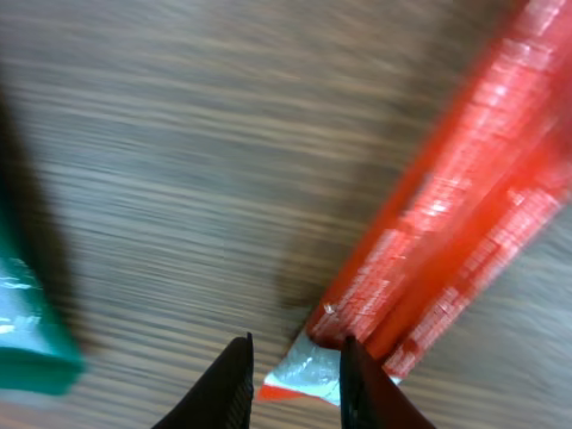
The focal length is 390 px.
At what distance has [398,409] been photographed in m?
0.060

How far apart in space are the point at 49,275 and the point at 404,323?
0.343 feet

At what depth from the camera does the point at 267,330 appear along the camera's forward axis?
0.112m

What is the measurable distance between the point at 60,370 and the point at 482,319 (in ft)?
0.431

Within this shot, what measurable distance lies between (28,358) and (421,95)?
0.144 meters

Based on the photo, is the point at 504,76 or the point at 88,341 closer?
the point at 504,76

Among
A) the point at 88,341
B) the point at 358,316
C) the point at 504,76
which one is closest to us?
the point at 504,76

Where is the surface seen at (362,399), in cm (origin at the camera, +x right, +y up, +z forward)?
(1.3, -3.2, 6.5)

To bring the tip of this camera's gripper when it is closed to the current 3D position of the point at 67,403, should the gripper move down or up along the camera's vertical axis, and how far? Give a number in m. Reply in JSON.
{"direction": "down", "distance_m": 0.043}

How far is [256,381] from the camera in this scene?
0.126m

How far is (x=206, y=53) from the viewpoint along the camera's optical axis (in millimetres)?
74

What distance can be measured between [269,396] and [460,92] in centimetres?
10.8

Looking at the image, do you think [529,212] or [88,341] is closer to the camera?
[529,212]

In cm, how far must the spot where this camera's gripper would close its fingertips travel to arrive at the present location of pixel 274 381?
3.3

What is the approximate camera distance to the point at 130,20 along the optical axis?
2.92 inches

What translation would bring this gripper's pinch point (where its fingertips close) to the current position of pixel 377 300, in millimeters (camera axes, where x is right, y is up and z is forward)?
(20, 13, -1)

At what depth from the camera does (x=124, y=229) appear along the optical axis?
102 millimetres

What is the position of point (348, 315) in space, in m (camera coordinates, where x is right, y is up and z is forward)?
(0.016, -0.025, 0.097)

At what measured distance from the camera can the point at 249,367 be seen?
8.8 cm

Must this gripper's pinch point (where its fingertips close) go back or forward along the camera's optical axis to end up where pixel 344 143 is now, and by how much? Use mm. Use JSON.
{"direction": "back", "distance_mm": 17}

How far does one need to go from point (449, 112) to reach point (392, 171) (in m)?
0.015

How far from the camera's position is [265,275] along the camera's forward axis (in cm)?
10.1

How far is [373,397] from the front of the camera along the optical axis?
0.207 ft

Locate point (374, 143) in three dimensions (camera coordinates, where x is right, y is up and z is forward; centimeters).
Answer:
(1.8, 1.4, 7.7)

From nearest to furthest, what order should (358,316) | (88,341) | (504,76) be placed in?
(504,76)
(358,316)
(88,341)

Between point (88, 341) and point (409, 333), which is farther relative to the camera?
point (88, 341)

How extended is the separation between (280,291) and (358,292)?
2.1cm
